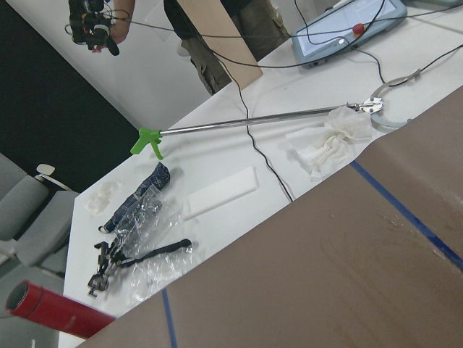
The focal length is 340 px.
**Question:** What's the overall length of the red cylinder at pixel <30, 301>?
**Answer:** 6.7 inches

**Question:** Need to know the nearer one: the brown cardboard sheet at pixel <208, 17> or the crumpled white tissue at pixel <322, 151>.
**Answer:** the crumpled white tissue

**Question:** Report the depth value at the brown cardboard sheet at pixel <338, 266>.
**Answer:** 18.3 inches

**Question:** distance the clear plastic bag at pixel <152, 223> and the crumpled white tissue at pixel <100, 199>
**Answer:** 12.7 inches

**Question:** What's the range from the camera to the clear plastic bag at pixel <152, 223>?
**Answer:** 33.7 inches

